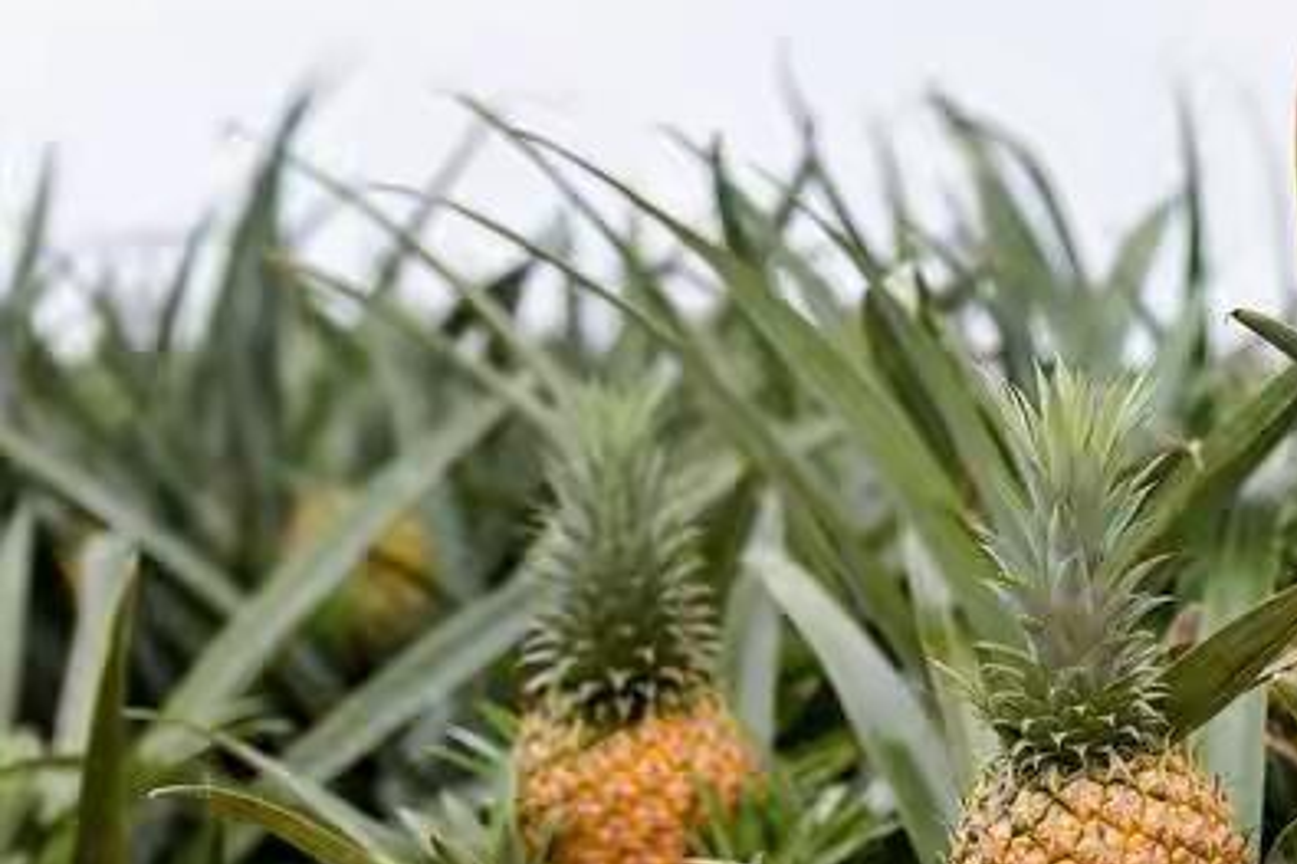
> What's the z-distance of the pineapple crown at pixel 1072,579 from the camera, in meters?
Looks like 1.49 meters.
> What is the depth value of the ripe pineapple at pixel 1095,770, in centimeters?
It's about 150 centimeters away.
